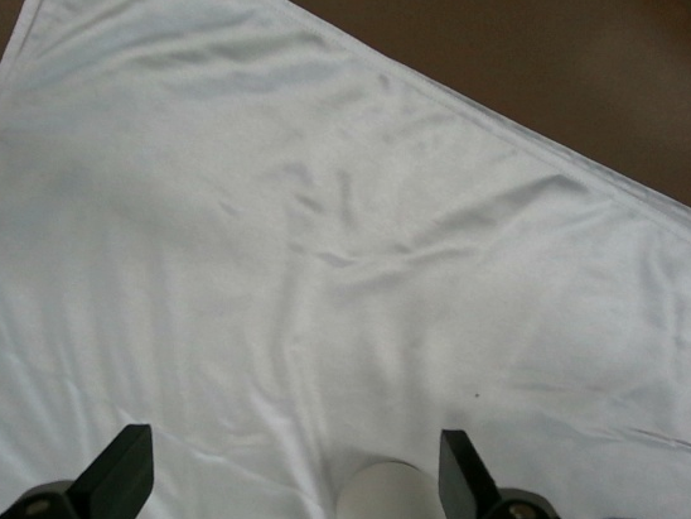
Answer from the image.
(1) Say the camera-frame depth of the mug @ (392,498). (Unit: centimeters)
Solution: 36.5cm
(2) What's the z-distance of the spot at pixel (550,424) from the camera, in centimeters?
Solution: 41.2cm
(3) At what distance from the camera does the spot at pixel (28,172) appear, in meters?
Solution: 0.364m
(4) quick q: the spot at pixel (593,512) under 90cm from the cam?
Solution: yes
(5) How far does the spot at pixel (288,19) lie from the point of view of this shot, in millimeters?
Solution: 356mm
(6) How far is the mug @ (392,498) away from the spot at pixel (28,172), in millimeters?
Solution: 372mm
